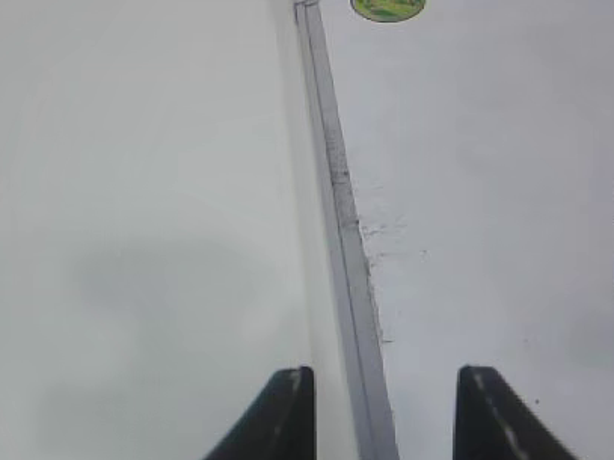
Along the camera's viewing axis, the spot at 100,394 is 36 centimeters out.
The depth offset of the spot at 571,12 relative to the spot at 260,349 is 15 centimeters.
The distance separating the spot at 543,438 and the spot at 457,183 is roughly 34 centimeters.
The distance between the lens and the spot at 483,153 is 43 centimeters.
Measured from the camera, the closer of the spot at 543,438 and the spot at 112,122 is the spot at 543,438.
Relative to the camera, the spot at 457,183 sits at a depth of 42 centimeters.
The distance from the spot at 571,12 to the spot at 112,122 is 32 centimeters.
